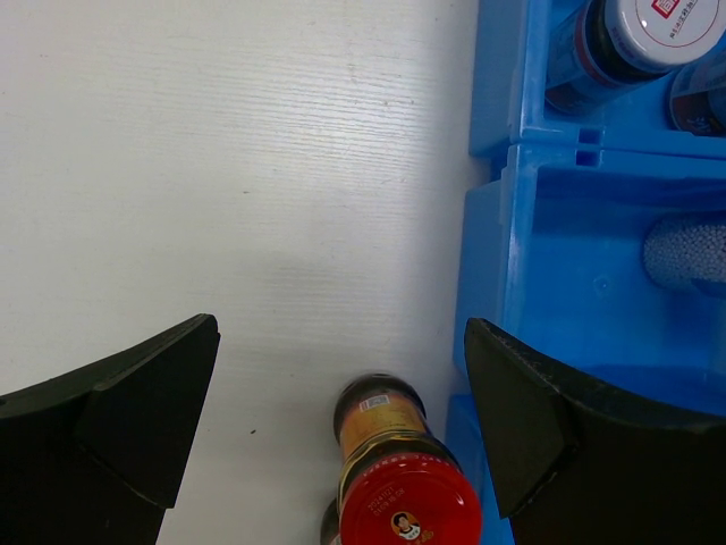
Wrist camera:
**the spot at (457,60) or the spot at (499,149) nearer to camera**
The spot at (499,149)

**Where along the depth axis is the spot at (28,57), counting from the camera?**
29.3 cm

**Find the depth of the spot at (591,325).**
33.7 cm

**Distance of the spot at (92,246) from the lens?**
30.8 cm

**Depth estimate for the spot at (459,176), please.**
32.1 cm

